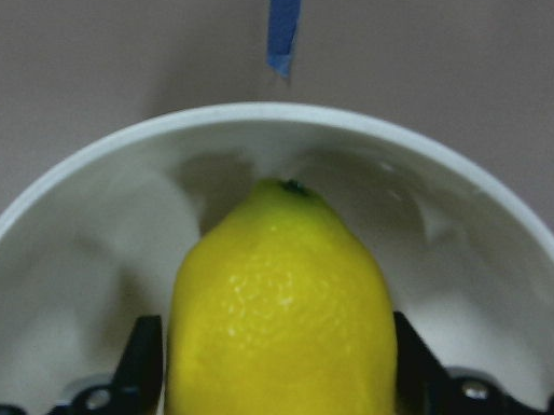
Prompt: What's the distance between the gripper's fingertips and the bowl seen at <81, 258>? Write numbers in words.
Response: Six centimetres

